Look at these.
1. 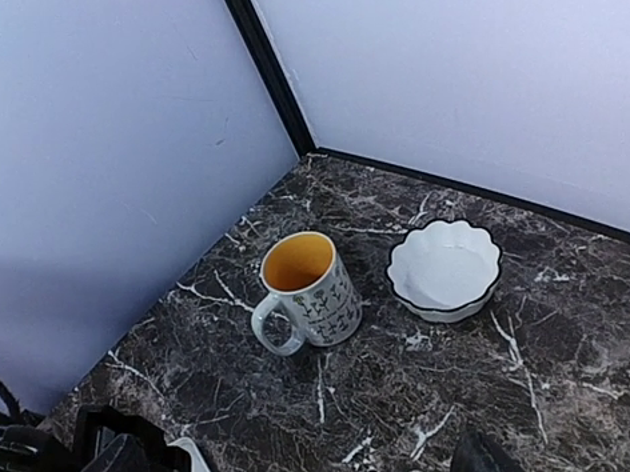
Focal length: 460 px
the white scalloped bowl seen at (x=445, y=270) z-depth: 22.0 inches
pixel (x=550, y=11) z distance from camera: 15.8 inches
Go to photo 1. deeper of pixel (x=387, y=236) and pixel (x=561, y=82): Pixel (x=387, y=236)
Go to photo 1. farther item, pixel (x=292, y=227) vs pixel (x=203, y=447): Pixel (x=292, y=227)
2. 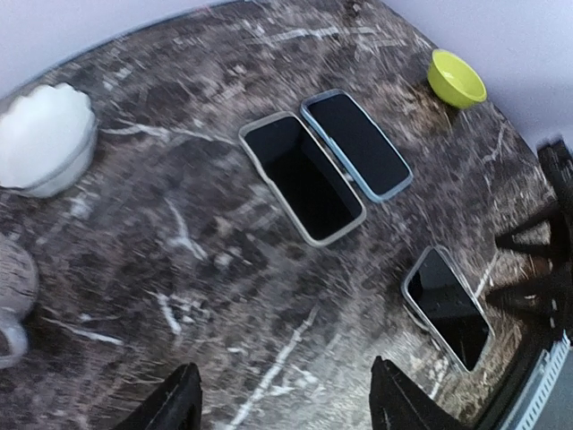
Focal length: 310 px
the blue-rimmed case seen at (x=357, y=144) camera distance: 13.8 inches
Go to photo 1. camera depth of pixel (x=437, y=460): 16.1 inches
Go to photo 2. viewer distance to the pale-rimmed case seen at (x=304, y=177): 12.6 inches
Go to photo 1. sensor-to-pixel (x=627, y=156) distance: 17.7 inches
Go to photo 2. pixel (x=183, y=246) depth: 10.9 inches
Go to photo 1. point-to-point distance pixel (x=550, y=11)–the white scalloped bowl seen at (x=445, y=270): 13.1 inches
